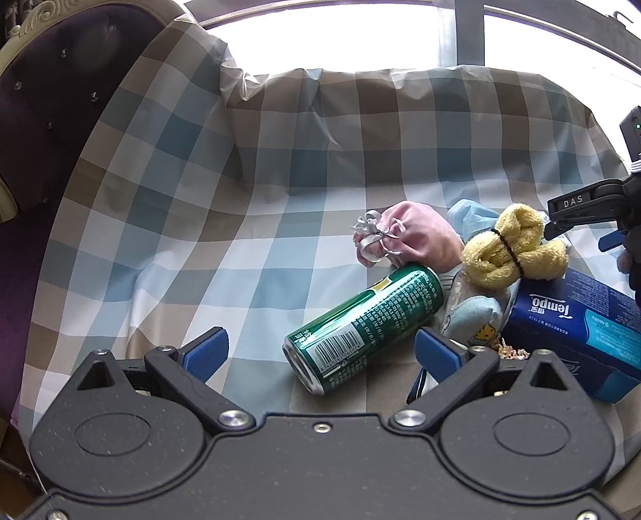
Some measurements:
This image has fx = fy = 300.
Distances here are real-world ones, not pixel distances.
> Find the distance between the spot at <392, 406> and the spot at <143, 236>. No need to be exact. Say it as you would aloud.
Forty-one centimetres
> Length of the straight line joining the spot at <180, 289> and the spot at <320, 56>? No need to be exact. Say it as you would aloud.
Fifty-eight centimetres
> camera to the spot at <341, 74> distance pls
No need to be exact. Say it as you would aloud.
Forty-two centimetres
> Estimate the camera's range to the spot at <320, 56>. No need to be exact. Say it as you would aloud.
Fifty-seven centimetres
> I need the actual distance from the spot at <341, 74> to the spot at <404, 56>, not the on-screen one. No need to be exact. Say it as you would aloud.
Twenty-five centimetres
